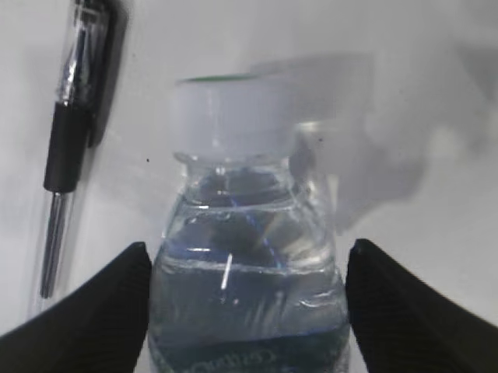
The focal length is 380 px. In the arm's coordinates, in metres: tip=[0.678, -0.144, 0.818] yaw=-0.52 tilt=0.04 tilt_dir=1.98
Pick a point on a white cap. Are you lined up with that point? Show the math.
White cap: at (237, 116)
Where the gripper would land: (246, 243)
Offset right in the image ≈ -0.004 m
Offset up in the image ≈ 0.038 m
Image right, in the arm's axes = (cos(yaw), sin(yaw)) = (cos(-0.52), sin(-0.52)) = (0.868, -0.497)
Image up, in the arm's axes = (-sin(yaw), cos(yaw)) = (0.497, 0.868)
Move = offset right × image right + offset up × image up = -0.004 × (0.868, -0.497) + 0.038 × (0.497, 0.868) = (0.015, 0.035) m
Goal = tip + move = (0.678, -0.144) + (0.015, 0.035) = (0.693, -0.109) m
Length of the move = √(0.015² + 0.035²) = 0.038 m
Lined up (within 0.02 m)? 0.038 ≥ 0.02, so no
